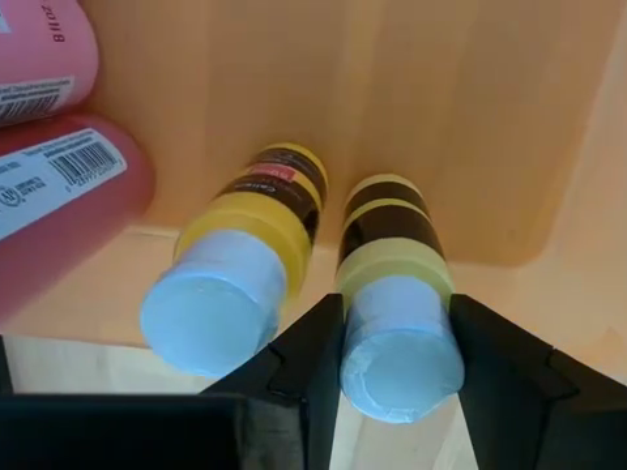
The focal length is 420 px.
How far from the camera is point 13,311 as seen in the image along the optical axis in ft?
0.381

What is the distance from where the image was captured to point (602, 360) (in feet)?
0.641

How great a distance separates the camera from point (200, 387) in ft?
0.760

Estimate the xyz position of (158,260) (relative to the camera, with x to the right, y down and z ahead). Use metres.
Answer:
(-0.070, 0.012, 0.200)

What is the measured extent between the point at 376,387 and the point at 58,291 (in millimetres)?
186

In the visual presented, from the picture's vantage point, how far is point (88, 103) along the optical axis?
0.173 meters

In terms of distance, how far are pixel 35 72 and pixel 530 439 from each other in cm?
15.7

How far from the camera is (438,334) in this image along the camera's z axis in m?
0.081

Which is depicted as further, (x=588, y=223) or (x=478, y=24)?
(x=588, y=223)

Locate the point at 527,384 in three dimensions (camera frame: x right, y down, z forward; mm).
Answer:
(33, 23, 62)

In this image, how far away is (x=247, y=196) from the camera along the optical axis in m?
0.113

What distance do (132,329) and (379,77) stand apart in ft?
0.551

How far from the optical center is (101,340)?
0.225m

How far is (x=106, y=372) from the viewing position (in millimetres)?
234

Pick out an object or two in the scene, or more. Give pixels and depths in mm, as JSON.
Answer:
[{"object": "yellow paint bottle", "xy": [393, 313], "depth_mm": 86}]

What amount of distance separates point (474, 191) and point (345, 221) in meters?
0.062

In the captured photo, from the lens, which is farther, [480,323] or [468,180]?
[468,180]

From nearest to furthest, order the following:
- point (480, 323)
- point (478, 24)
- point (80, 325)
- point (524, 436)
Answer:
1. point (524, 436)
2. point (480, 323)
3. point (478, 24)
4. point (80, 325)
